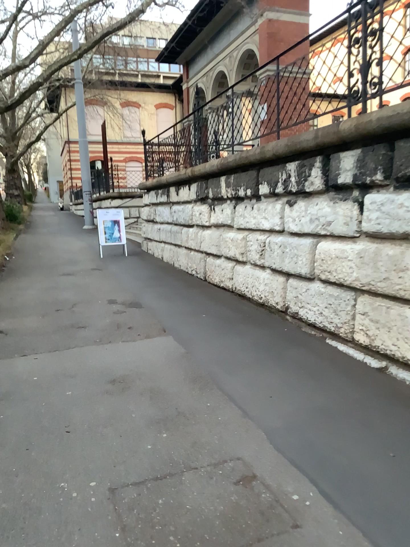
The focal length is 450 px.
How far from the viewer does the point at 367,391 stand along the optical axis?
3.30m

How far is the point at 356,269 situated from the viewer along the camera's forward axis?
3.97 m

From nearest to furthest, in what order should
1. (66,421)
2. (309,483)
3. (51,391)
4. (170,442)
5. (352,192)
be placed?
(309,483), (170,442), (66,421), (51,391), (352,192)

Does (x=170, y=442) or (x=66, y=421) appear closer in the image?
(x=170, y=442)

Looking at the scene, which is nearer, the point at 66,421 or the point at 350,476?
the point at 350,476

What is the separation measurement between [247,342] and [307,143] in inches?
81.8

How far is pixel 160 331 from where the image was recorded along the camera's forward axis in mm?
4891

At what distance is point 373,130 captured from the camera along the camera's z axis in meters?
3.67

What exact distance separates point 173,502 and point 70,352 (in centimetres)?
237

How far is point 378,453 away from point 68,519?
5.37ft

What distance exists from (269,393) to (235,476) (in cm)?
103

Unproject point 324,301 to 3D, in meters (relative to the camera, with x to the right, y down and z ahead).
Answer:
(1.17, 0.33, 4.42)

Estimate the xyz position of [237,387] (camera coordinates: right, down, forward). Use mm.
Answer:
(249, 902, 3436)

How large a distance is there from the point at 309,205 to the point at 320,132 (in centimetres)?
73

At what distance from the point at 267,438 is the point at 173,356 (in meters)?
1.58

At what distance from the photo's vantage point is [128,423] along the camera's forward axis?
2914 millimetres

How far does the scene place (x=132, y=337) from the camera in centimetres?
468

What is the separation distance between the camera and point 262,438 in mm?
2701

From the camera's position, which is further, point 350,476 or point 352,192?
point 352,192

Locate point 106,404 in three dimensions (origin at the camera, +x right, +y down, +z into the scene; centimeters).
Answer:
(-68, 96, 319)

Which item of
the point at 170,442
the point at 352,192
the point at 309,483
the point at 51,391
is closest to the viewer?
the point at 309,483

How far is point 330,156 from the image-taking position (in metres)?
4.34

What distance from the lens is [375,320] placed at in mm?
3750
